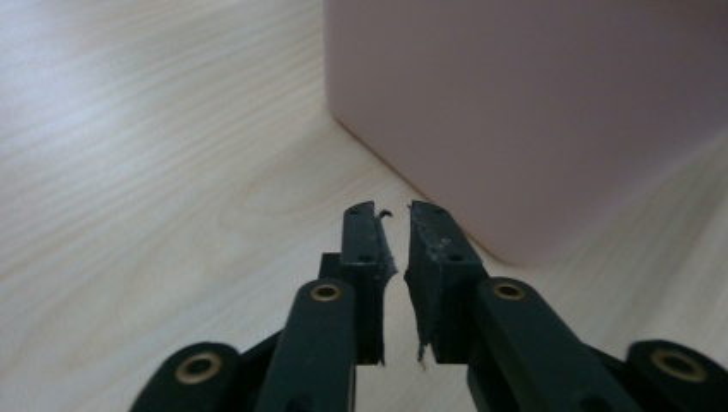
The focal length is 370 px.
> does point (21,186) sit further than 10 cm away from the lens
Yes
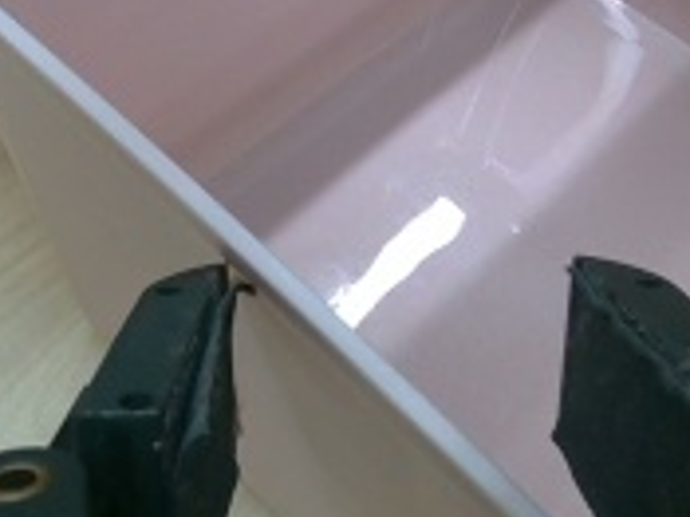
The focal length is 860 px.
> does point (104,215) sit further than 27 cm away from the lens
No
